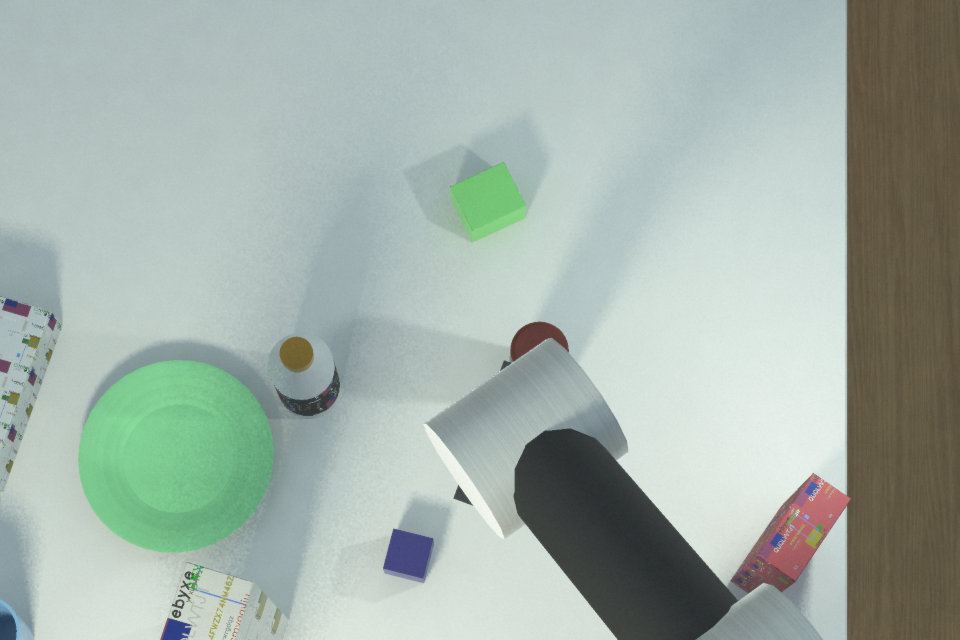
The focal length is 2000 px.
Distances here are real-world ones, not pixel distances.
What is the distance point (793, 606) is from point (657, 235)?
2.293 ft

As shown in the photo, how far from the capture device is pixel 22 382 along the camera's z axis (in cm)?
187.5

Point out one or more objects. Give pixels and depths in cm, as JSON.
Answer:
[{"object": "bottle", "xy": [304, 375], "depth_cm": 180.7}, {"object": "cube", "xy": [408, 555], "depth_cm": 185.8}]

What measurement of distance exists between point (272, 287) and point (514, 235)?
243 millimetres

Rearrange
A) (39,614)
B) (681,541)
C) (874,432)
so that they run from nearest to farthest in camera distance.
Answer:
(681,541) → (39,614) → (874,432)

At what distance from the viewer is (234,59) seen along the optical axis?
2.02 meters

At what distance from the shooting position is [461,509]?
1.91m

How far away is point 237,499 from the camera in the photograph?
6.225ft

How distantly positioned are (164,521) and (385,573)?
21.5 centimetres

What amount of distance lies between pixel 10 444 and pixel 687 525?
646mm

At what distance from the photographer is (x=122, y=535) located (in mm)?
1880

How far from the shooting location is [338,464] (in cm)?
191.8

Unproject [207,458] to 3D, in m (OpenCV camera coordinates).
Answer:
(-0.261, 0.133, 1.915)

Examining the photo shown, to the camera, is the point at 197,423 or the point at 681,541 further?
the point at 197,423

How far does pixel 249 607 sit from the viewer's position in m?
1.60

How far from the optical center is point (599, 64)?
6.622ft

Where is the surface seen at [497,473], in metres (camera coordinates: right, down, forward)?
(0.013, 0.114, 1.489)

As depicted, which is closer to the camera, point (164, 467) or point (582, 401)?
point (582, 401)
